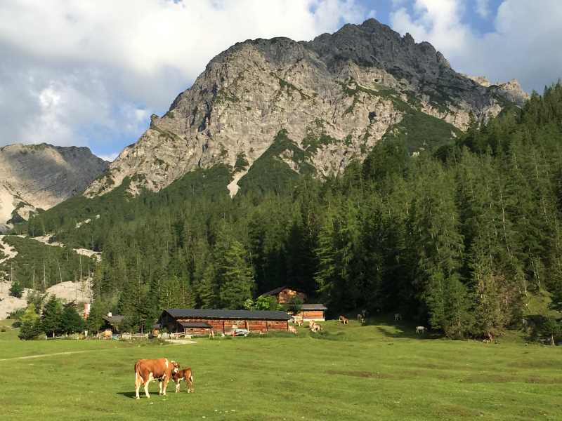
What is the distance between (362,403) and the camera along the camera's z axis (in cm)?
2936

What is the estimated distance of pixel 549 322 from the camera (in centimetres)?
6725

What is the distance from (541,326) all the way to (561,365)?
2735 centimetres

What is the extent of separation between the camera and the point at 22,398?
27.4 metres

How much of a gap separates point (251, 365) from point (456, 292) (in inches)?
1555

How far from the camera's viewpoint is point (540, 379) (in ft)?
128

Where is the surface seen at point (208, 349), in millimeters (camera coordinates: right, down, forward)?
(-8912, 17092, 60562)

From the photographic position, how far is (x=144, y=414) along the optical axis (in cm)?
2459

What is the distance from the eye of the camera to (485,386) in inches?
1416

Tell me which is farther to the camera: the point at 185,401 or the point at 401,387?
the point at 401,387

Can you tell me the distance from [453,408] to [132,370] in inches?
1094

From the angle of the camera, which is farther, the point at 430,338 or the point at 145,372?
the point at 430,338

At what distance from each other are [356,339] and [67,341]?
4378 cm

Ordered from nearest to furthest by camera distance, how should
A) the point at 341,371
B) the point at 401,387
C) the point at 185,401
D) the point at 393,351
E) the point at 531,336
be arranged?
the point at 185,401
the point at 401,387
the point at 341,371
the point at 393,351
the point at 531,336

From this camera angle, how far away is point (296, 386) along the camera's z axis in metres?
34.1

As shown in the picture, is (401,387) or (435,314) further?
(435,314)

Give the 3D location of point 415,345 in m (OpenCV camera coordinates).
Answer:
(17.19, 17.28, 63.12)

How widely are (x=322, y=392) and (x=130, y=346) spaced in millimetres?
43328

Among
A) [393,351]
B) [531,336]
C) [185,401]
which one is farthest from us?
[531,336]

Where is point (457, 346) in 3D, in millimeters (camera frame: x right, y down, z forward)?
(22437, 17263, 62750)

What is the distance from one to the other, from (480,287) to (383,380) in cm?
4337

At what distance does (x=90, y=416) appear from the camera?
924 inches

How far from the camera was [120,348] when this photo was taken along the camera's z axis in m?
63.3
